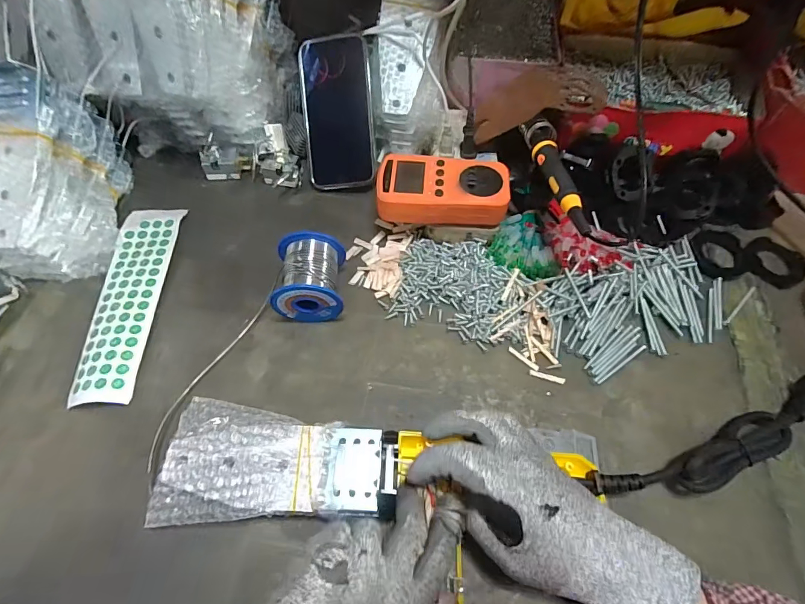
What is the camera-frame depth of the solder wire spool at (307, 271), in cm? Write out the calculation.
Edges: (307, 231), (307, 322)
True size parallel to the image plane ≈ 8.7 cm
Size in pixels = 322 - 231 = 91 px
Focal length ≈ 400 px
Depth = focal length · true size / size in pixels = 400 · 8.7 / 91 = 38.2 cm
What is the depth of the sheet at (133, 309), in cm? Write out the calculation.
Edges: (156, 210), (97, 403)
True size parallel to the image plane ≈ 19.6 cm
Size in pixels = √((156 - 97)² + (403 - 210)²) = 202 px
Depth = focal length · true size / size in pixels = 400 · 19.6 / 202 = 38.8 cm
